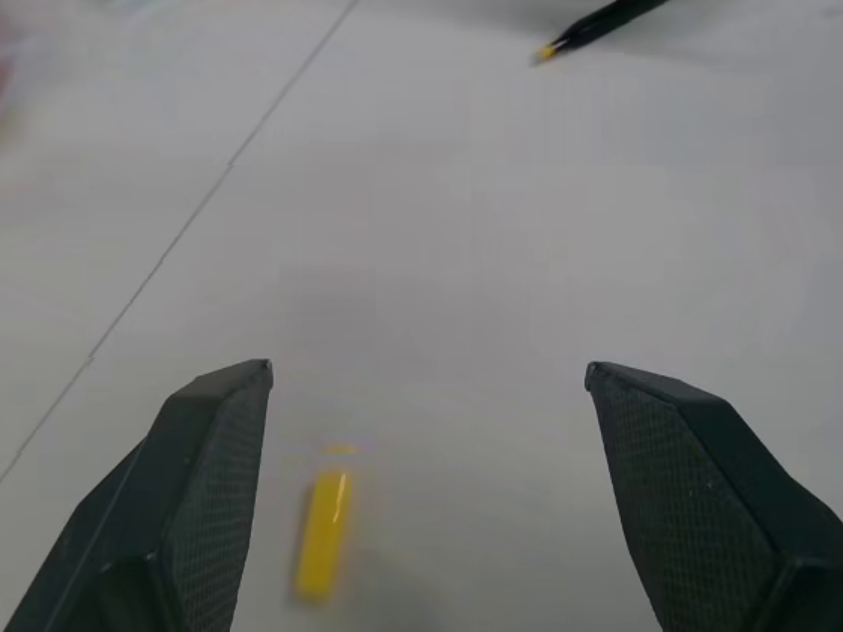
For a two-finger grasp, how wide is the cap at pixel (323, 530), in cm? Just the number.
1.1

